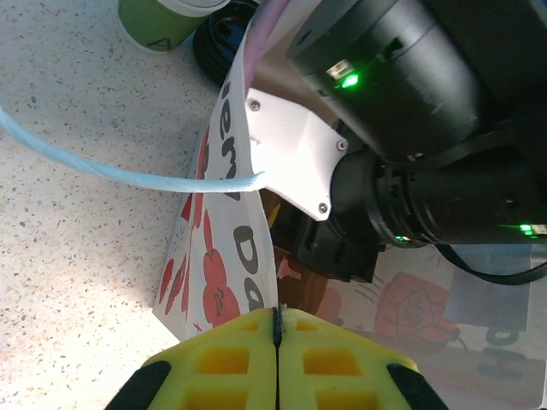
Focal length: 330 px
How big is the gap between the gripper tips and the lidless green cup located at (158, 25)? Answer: 284 millimetres
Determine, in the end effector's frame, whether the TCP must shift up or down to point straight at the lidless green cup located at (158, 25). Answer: up
